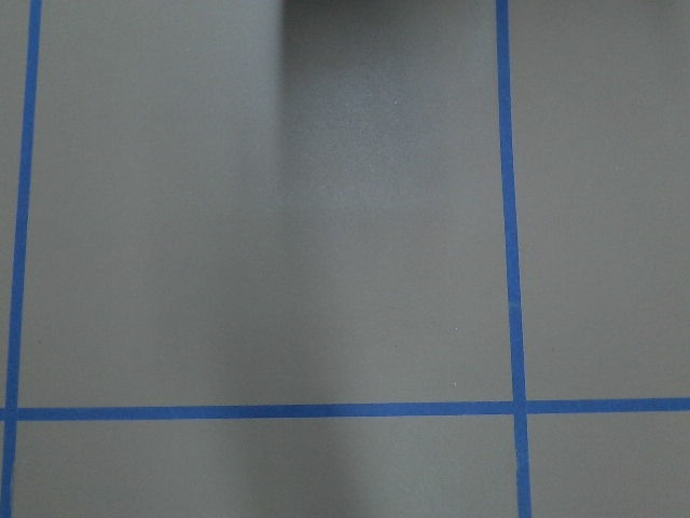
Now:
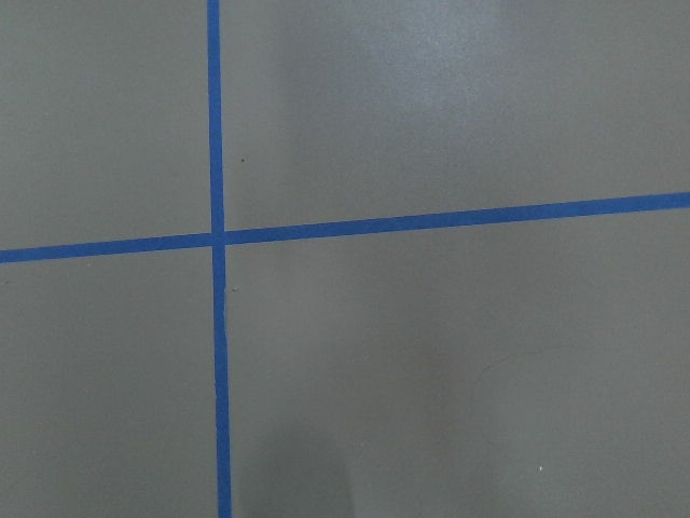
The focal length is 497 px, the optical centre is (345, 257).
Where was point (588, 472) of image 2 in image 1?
out of view
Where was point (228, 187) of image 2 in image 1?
[23, 363]
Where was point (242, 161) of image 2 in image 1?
[39, 339]
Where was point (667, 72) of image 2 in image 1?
[408, 294]
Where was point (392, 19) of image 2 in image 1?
[186, 221]
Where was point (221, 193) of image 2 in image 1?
[17, 369]
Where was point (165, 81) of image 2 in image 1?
out of view
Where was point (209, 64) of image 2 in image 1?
[16, 243]
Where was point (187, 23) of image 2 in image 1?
out of view
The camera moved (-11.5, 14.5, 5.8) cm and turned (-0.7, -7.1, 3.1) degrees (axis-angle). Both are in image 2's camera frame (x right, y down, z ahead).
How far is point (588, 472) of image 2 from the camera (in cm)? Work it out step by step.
Match in image 1: out of view, so can't triangulate
Depth ≈ 31.8 cm
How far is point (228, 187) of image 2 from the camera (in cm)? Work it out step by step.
Match in image 1: (23, 363)
Lens distortion: small
Without the rotation = (23, 363) rotated by (0.7, 7.1, -3.1) degrees = (110, 364)
Shift in y = 364 - 187 = 177 px
Pixels from centre = 364 - 257 = 107 px
Depth = (focal length · move down - pixels from centre · move ahead) / shift = (497 · 14.5 - 107 · 5.8) / 177 = (7206.5 - 620.6) / 177 = 6585.9 / 177 = 37.2 cm
